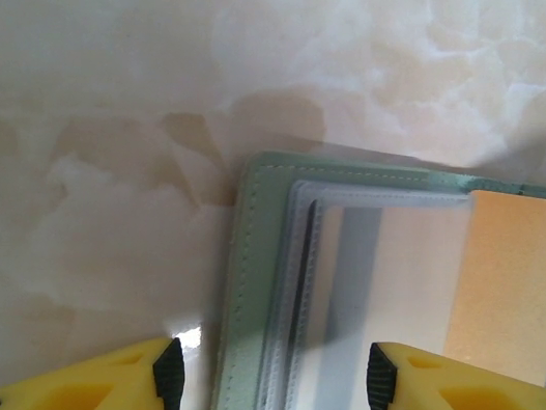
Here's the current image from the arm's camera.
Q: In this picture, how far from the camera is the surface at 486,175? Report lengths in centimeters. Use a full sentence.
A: The depth of the surface at 486,175 is 13.4 centimeters.
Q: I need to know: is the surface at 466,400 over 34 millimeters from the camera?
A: Yes
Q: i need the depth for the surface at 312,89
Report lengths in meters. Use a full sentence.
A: The range from the camera to the surface at 312,89 is 0.099 meters.
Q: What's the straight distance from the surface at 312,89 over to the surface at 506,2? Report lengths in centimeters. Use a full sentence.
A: The real-world distance between the surface at 312,89 and the surface at 506,2 is approximately 7.3 centimeters.
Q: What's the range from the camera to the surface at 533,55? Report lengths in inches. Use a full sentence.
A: The distance from the camera to the surface at 533,55 is 5.2 inches.
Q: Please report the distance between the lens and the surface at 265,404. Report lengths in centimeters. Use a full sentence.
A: The camera sees the surface at 265,404 at a depth of 10.5 centimeters.
